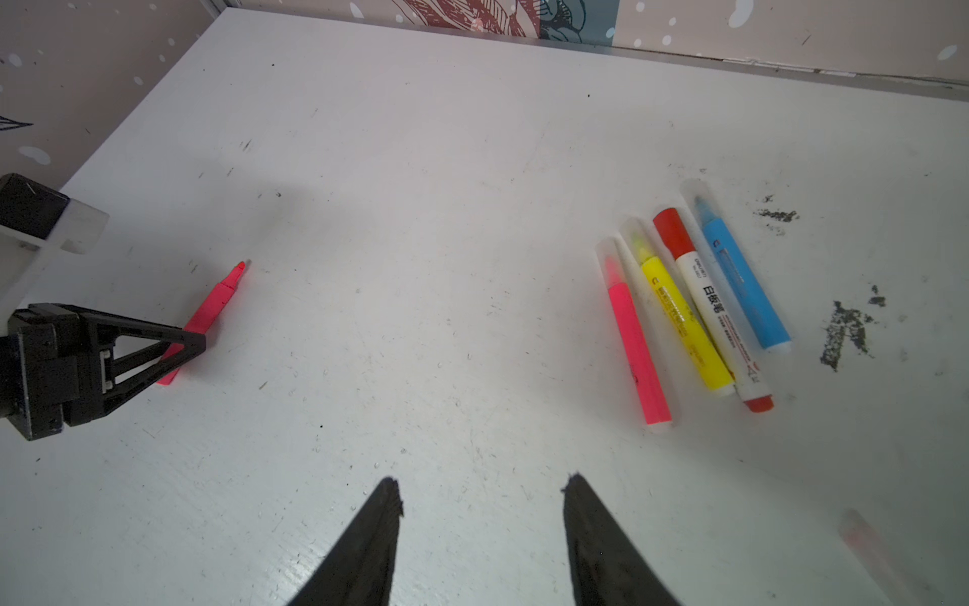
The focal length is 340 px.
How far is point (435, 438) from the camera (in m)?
0.247
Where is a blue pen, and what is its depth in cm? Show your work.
Location: (758, 310)
Edge pixels: (695, 196), (781, 351)
Size in the image = sqrt((781 - 695)^2 + (351 - 196)^2) = 177 px
True size ≈ 12.2 cm
Depth = focal length * true size / size in the image = 340 * 12.2 / 177 = 23.4 cm
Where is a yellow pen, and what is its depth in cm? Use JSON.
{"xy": [701, 350], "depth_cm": 22.6}
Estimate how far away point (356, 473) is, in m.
0.248
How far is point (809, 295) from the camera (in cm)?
23.9
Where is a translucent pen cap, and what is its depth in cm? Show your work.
Location: (634, 234)
Edge pixels: (626, 219), (647, 259)
Size in the image = sqrt((647 - 626)^2 + (259 - 219)^2) = 45 px
True size ≈ 3.6 cm
Depth = focal length * true size / size in the image = 340 * 3.6 / 45 = 27.2 cm
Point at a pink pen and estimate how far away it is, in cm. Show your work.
Location: (654, 405)
Edge pixels: (605, 240), (660, 423)
Size in the image = sqrt((660 - 605)^2 + (423 - 240)^2) = 191 px
True size ≈ 13.0 cm
Depth = focal length * true size / size in the image = 340 * 13.0 / 191 = 23.1 cm
